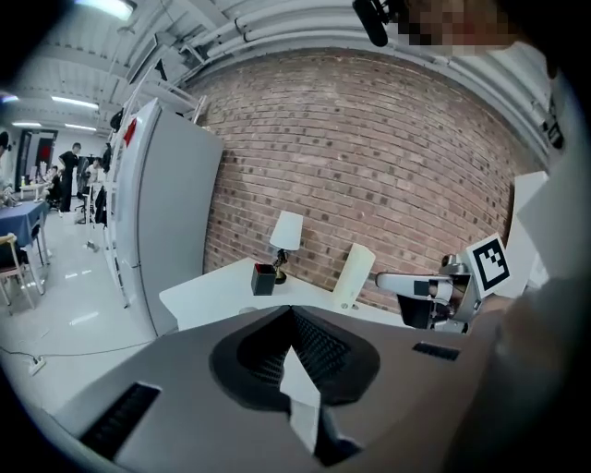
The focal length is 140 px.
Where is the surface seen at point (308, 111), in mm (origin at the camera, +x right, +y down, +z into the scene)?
(90, -800, 709)

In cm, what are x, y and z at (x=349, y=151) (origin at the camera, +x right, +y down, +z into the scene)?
(30.7, -47.4, 68.2)

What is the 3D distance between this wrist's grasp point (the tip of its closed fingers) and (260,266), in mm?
552

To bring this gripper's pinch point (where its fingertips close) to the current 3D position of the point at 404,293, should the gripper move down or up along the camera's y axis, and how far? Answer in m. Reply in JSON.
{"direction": "down", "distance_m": 0.022}

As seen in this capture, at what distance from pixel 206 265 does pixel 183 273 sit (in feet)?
0.873

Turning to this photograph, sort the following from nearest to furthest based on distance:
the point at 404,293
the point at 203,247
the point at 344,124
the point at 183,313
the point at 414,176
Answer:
the point at 404,293 → the point at 183,313 → the point at 414,176 → the point at 344,124 → the point at 203,247

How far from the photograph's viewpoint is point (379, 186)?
2.173 ft

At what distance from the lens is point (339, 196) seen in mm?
734

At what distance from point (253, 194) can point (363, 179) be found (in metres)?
0.683

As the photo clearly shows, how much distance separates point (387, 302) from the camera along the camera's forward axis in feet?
2.337

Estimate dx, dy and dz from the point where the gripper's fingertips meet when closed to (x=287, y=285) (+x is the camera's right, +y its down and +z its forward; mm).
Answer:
(-49, 223, 646)

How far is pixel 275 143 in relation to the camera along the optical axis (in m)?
0.801

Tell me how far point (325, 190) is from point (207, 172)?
785mm

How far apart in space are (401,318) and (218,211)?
146.4cm

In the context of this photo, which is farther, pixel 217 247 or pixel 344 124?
pixel 217 247

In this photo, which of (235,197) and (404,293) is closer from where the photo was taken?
(404,293)

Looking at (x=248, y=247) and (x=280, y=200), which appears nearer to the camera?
(x=280, y=200)

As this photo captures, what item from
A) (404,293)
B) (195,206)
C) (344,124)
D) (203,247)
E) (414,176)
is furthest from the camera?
(203,247)

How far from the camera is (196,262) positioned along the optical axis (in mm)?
948

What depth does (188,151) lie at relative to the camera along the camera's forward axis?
61.1cm

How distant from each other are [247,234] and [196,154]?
61.3cm

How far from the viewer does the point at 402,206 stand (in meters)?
0.638

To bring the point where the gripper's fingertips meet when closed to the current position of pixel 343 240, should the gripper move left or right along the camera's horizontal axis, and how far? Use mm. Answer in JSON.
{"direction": "right", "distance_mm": 268}

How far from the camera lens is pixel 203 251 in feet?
3.578

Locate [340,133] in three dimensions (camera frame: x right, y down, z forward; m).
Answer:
(0.264, -0.598, 0.680)

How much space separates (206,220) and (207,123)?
3.127 ft

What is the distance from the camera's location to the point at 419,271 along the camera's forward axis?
639 millimetres
